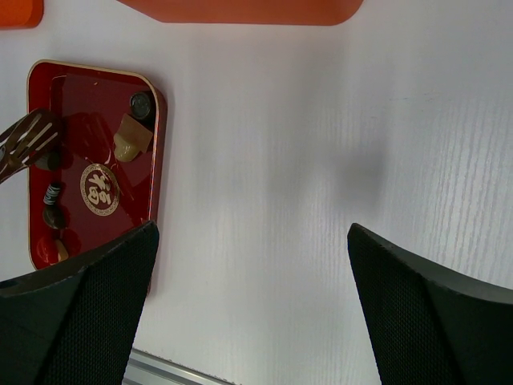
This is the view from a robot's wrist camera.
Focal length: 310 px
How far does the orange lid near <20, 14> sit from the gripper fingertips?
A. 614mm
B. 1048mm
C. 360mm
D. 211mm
C.
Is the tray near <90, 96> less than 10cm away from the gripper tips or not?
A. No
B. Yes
A.
